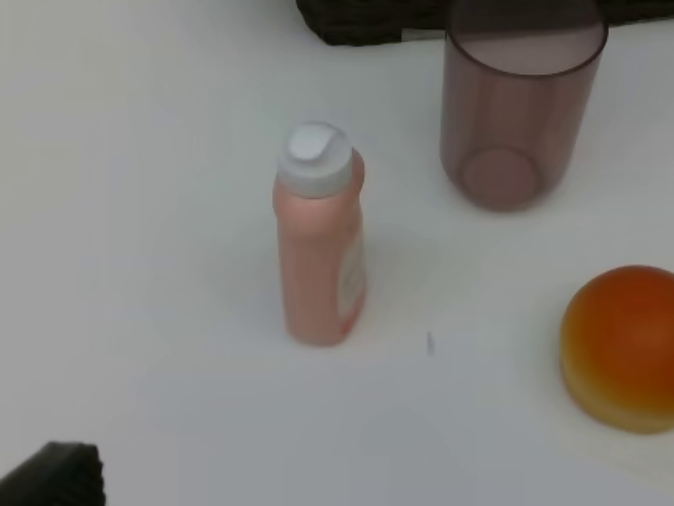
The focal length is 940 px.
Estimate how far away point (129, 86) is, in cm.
50.9
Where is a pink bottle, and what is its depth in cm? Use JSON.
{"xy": [319, 176], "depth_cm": 33.2}
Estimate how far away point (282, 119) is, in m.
0.50
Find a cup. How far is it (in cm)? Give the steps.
Pixel: (526, 36)
Edges: (446, 70), (583, 112)
Apparent size = √((583 - 446)² + (112 - 70)²) = 143 px
Actual size ≈ 6.2 cm
Depth = focal length · actual size / apparent size = 940 · 6.2 / 143 = 40.8 cm
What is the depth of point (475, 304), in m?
0.43
